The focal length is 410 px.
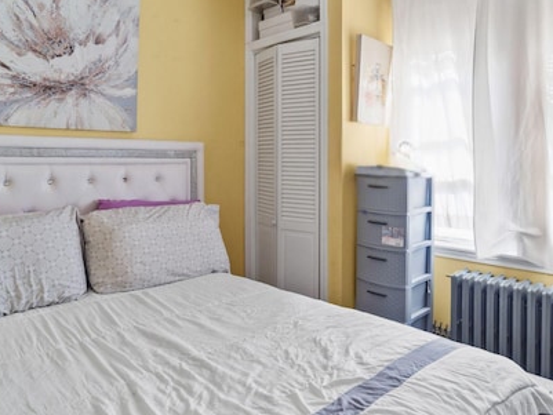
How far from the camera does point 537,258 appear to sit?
2234 millimetres

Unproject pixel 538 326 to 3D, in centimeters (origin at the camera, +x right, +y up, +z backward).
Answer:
(132, -59, -218)

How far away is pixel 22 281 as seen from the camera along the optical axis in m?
1.63

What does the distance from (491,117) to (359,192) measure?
834mm

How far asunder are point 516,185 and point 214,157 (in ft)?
6.04

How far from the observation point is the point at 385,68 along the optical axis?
8.76 feet

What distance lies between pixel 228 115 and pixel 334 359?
203 centimetres

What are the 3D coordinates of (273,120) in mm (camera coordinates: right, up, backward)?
(-22, 600, -2777)

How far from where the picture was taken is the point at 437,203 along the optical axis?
2612 mm

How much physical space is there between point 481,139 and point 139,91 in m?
2.00

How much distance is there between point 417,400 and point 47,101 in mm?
2074

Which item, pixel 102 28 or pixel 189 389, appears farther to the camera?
pixel 102 28

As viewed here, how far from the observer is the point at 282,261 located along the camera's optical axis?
2.81 metres

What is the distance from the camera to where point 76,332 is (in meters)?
1.46

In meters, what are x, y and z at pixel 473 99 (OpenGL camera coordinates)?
(1.12, 0.62, -2.33)

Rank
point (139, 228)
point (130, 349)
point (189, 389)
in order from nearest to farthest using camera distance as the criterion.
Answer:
point (189, 389)
point (130, 349)
point (139, 228)

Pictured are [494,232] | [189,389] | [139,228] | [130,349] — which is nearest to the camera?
[189,389]

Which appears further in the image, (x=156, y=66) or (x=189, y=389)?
(x=156, y=66)

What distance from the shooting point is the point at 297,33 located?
2.57 metres

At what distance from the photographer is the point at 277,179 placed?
2.77 m

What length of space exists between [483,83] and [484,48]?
0.64 ft

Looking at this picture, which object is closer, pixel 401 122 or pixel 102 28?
pixel 102 28

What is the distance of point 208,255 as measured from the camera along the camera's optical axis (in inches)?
86.2
